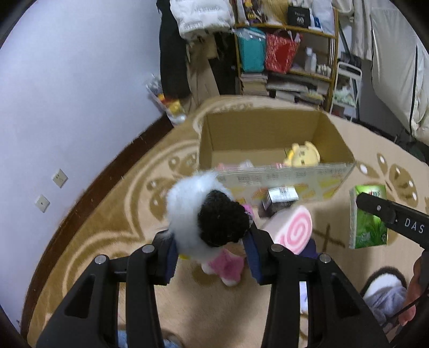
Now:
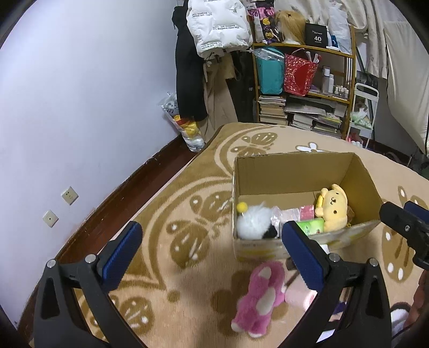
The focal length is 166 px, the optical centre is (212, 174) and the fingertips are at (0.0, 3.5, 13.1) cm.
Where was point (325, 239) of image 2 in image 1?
[290, 179]
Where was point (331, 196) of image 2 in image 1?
[300, 150]
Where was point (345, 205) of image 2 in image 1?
[315, 158]
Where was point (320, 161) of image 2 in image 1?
[288, 117]
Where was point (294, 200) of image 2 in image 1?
[266, 157]
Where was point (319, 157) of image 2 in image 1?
[286, 113]
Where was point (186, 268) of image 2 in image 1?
[164, 220]
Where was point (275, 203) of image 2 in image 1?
[247, 157]
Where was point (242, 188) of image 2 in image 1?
[214, 144]
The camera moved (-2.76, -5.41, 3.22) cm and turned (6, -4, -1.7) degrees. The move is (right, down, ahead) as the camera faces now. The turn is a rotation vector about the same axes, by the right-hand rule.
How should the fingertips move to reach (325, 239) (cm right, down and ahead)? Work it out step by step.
Match in image 1: (290, 179)
Lens distortion: too large to triangulate
Depth ≈ 17.0 cm
Right of the camera ≈ 15.2 cm
Down from the camera ≈ 8.7 cm
Offset = (right, down, depth) - fingertips = (15.2, 8.7, 17.0) - (0.0, 3.5, 13.1) = (15.2, 5.2, 3.9) cm
If I closed now, would that point be between the fingertips? no
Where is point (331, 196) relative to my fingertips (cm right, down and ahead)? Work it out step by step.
Match in image 1: (300, 150)
Lens distortion: too large to triangulate
Depth ≈ 25.0 cm
Right of the camera ≈ 22.4 cm
Down from the camera ≈ 4.1 cm
Offset = (right, down, depth) - fingertips = (22.4, 4.1, 25.0) - (0.0, 3.5, 13.1) = (22.4, 0.6, 11.9) cm
If I closed now, would that point be between the fingertips? no
